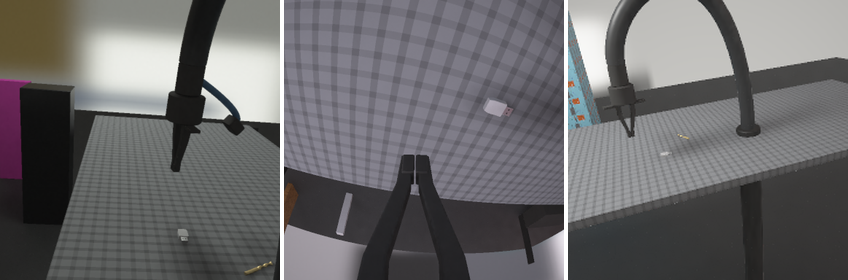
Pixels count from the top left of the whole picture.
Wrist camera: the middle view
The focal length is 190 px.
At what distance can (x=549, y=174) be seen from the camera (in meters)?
0.32

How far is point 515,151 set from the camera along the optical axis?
26.9 centimetres

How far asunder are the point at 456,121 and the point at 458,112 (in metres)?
0.01

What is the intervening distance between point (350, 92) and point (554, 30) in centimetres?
24.1

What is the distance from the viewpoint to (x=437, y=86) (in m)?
0.20

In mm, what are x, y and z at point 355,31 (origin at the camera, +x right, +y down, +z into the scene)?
(-67, -106, 154)

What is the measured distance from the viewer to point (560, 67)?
0.559 feet

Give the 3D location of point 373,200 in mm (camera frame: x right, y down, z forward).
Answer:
(-601, 726, 2103)

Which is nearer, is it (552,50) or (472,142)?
(552,50)

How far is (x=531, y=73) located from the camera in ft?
0.59

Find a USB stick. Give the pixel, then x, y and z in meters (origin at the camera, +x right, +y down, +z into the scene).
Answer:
[497, 107], at (0.085, -0.038, 0.206)

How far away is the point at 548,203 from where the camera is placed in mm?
414

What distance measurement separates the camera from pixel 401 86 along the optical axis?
0.652ft

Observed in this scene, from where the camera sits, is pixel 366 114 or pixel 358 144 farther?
pixel 358 144

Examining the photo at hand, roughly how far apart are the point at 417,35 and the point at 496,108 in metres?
0.12

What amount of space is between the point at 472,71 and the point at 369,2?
0.408 feet

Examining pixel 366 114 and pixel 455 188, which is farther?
pixel 455 188

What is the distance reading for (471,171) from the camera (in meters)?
0.30
